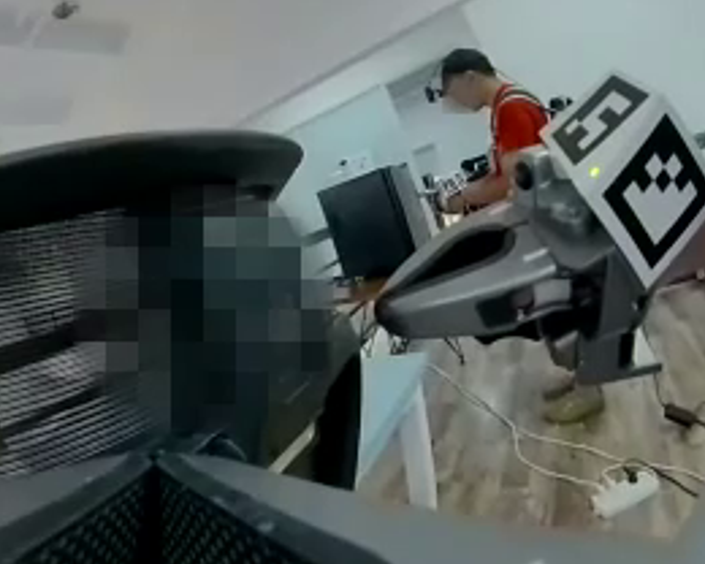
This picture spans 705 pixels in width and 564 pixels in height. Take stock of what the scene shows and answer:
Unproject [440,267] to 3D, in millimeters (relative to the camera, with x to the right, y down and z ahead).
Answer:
(52, -8, 262)

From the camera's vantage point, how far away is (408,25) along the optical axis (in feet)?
9.87

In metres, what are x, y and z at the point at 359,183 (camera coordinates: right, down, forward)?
(0.048, -0.484, 2.097)

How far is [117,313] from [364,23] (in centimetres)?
362.0

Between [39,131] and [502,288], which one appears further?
[39,131]

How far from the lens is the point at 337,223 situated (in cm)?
220.9

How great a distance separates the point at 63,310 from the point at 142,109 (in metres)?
5.03

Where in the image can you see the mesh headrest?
(55, 348)

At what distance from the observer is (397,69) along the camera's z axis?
360.9cm

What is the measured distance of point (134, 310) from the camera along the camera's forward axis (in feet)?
0.43

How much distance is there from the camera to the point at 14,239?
4.14 inches

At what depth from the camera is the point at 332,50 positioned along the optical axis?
10.735 feet

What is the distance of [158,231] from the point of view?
13.6cm

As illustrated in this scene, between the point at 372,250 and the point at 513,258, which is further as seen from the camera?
the point at 372,250

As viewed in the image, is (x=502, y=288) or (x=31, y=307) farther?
(x=502, y=288)

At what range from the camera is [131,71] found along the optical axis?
12.945 ft

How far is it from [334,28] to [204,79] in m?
1.45

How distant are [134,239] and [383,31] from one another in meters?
3.54
